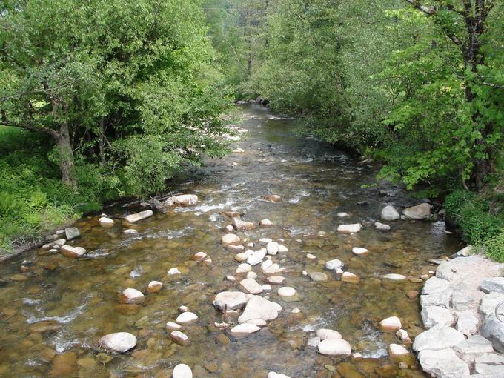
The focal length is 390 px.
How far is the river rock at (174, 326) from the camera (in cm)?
767.2
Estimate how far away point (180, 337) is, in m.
7.328
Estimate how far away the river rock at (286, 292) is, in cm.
879.7
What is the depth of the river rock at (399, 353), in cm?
687.9
